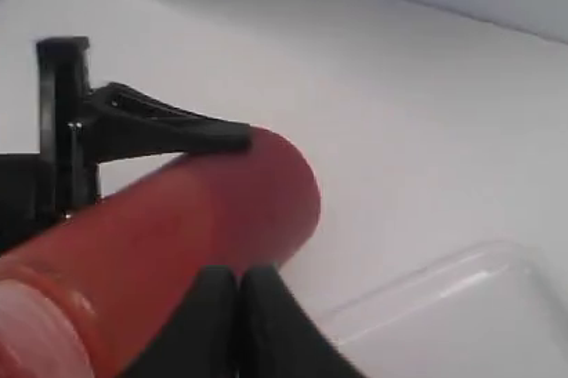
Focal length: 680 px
Question: Nudging the bottle seen at (148, 236) so it sits further from the image's vertical centre line means moving it which way, left or right?
Answer: left

Question: With col = 1 - int(2 * x / width), which index would the bottle seen at (148, 236) get, column 1 or column 0?
Answer: column 1

